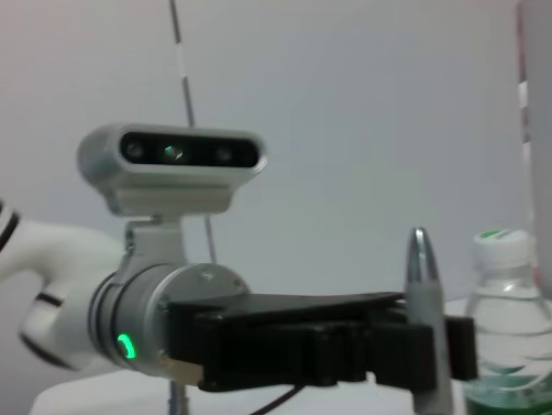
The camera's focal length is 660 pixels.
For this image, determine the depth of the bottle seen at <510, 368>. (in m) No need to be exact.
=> 0.38 m.
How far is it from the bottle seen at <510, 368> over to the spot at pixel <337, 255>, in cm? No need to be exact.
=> 44 cm.
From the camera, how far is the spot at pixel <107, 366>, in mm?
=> 803 mm.
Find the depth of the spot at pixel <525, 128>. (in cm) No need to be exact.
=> 82 cm.
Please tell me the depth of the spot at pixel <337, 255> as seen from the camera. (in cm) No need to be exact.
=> 82 cm.
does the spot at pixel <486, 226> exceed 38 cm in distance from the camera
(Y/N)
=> Y.
